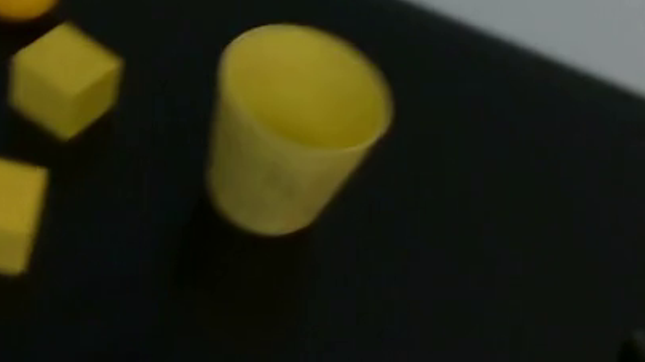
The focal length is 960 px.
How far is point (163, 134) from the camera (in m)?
0.50
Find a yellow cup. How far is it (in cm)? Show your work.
Pixel: (302, 106)
Endpoints: (214, 204), (344, 42)
Size in pixels = sqrt((344 - 214)^2 + (204 - 42)^2) = 208 px
Actual size ≈ 10.2 cm
Distance = focal length * actual size / size in pixels = 960 * 10.2 / 208 = 47.1 cm
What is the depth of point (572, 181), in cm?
57.4
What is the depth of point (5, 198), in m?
0.41
